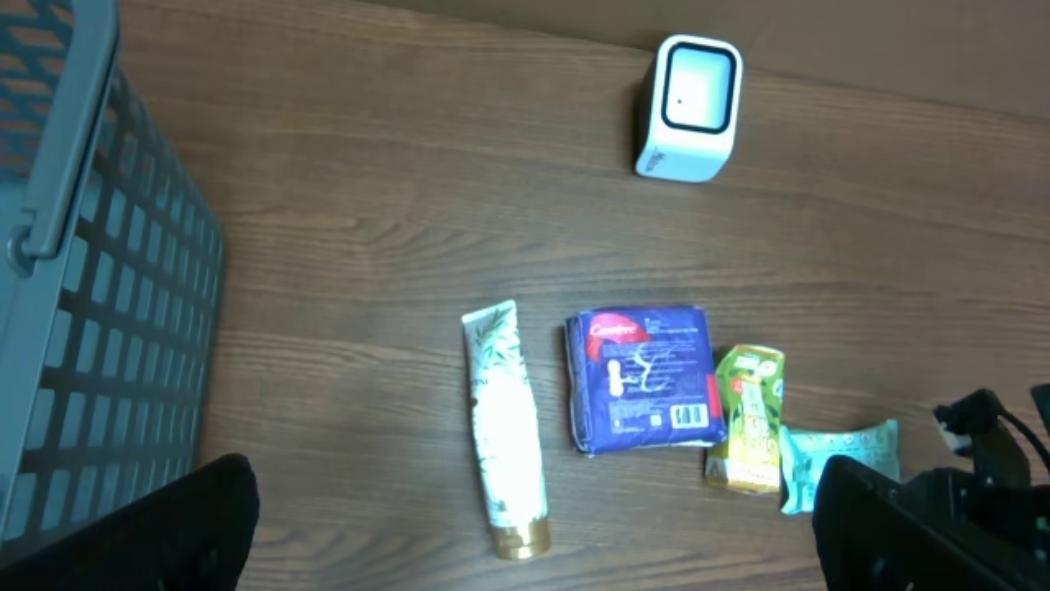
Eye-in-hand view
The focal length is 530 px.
Q1. Tell me how wide the tissue pack at [647, 403] is. Give it in cm. Digits only.
A1. 12.5

Q2. Which is more close to camera, the pale green tissue packet at [870, 445] or the tissue pack at [647, 403]?
A2. tissue pack

